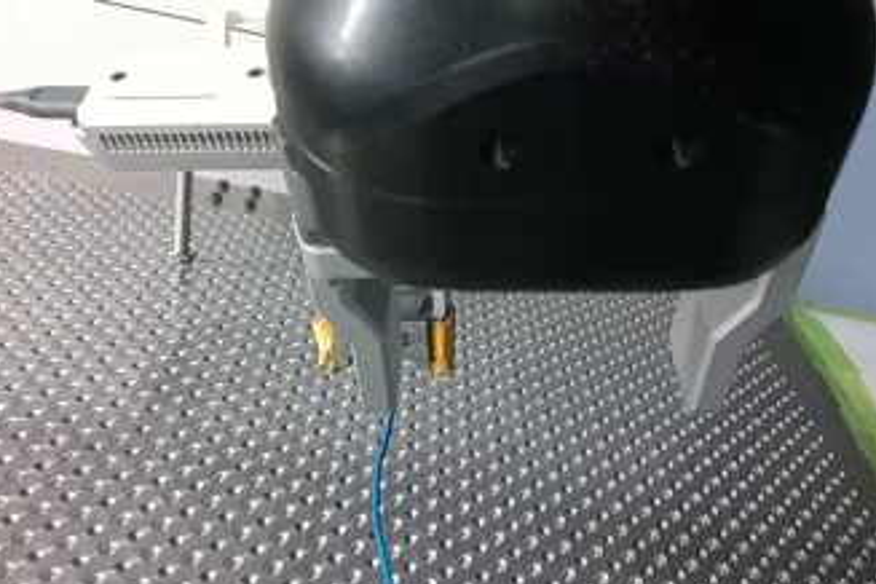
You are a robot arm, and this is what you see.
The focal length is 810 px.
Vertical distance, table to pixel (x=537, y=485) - 0.0 centimetres.
